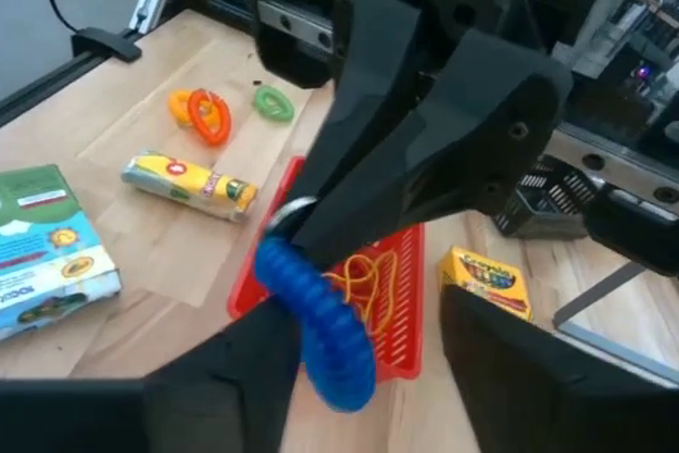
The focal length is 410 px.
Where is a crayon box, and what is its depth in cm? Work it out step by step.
Position in the image: (488, 279)
Endpoints: (443, 262), (529, 297)
Size in pixels = sqrt((529 - 443)^2 + (297 - 262)^2) = 93 px
Physical size ≈ 8.0 cm
Distance from the camera = focal length * physical size / size in pixels = 410 * 8.0 / 93 = 35.3 cm
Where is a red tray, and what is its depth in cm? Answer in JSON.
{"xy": [386, 302], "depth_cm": 30.1}
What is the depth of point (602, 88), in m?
0.112
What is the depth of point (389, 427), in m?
0.263
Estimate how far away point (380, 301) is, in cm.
31.1
